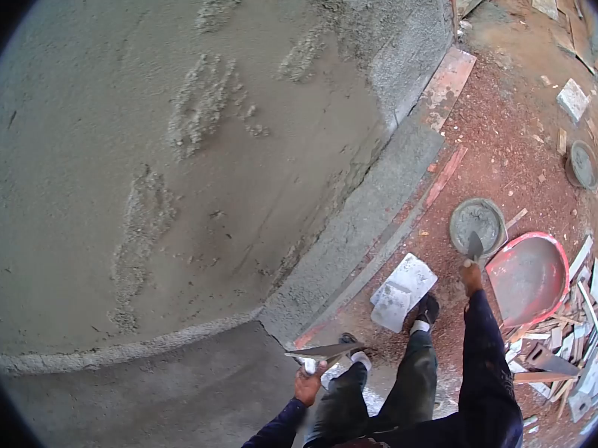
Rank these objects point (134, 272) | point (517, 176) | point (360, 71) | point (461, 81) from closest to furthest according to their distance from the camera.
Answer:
point (134, 272), point (360, 71), point (517, 176), point (461, 81)

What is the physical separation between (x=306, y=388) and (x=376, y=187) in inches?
36.75

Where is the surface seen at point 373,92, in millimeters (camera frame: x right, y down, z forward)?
(261, -468, 687)

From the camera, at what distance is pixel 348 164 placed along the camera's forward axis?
2.975ft

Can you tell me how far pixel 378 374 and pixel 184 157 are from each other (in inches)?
55.87

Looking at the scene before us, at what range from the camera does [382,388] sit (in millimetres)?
1051

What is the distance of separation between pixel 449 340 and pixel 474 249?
581mm

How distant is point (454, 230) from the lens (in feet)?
2.660

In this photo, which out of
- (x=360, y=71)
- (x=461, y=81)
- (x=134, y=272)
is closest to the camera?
(x=134, y=272)

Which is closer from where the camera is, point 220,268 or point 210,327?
point 220,268

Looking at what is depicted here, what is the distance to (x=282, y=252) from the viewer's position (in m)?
1.040

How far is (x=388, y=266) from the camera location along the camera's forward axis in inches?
44.04

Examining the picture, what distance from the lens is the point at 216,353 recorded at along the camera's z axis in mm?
1063

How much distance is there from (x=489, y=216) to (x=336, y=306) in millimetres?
906

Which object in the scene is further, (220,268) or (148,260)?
(220,268)

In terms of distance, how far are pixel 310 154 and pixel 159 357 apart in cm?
111.1

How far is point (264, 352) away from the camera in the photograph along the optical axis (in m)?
1.254

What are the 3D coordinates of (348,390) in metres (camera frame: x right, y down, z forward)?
(0.173, 0.614, 0.666)

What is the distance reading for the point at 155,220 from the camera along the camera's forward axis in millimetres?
441

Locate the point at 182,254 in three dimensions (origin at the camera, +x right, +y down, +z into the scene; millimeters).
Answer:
(-326, 87, 580)

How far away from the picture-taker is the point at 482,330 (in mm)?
326

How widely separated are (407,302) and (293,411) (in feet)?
2.439

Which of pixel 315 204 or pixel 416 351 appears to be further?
pixel 315 204
